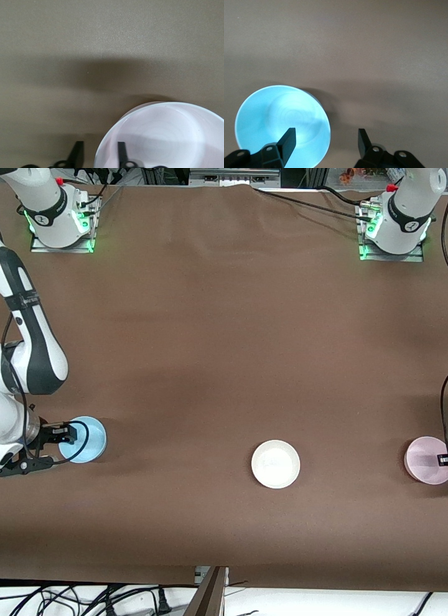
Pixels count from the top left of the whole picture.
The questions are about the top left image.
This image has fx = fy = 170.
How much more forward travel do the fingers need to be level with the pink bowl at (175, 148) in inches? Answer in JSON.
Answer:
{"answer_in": 0.3}
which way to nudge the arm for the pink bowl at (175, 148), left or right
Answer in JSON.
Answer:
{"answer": "right"}
